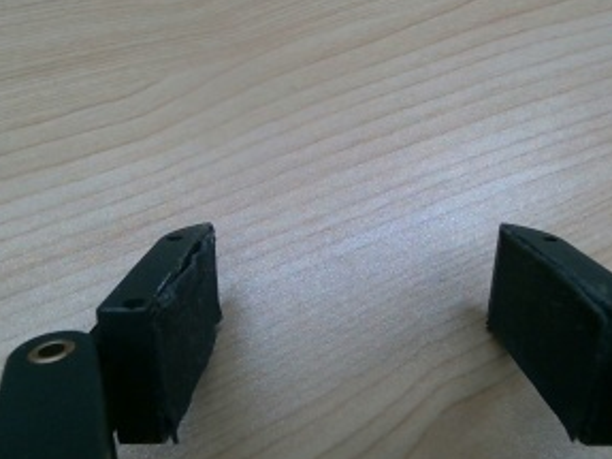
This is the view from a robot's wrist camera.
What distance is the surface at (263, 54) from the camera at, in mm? 150 mm
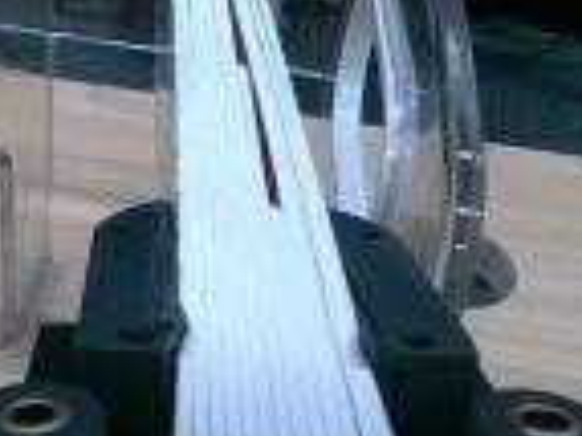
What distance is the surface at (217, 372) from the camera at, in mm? 78 mm
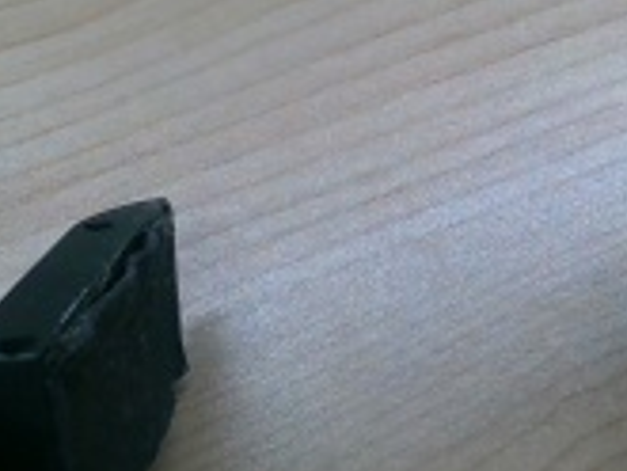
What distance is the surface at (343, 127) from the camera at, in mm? 123 mm
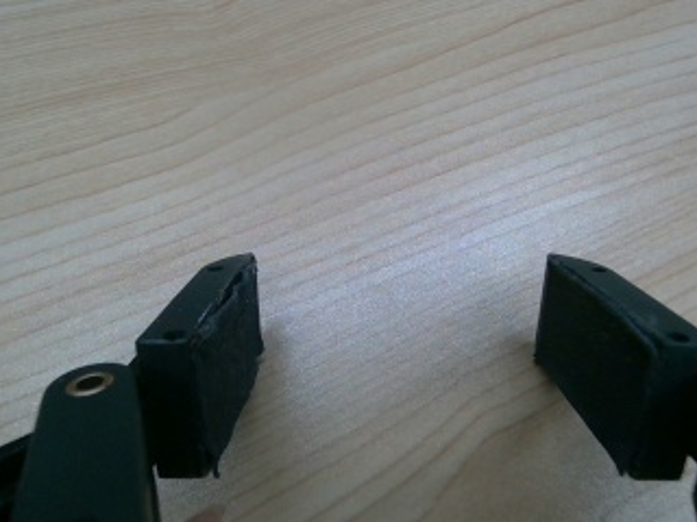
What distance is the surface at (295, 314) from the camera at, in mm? 111 mm
